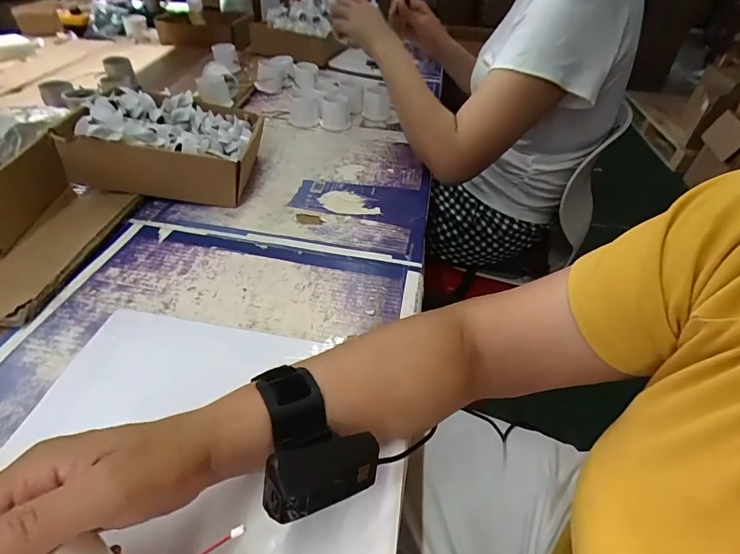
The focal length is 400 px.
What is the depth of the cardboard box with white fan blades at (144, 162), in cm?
55.3
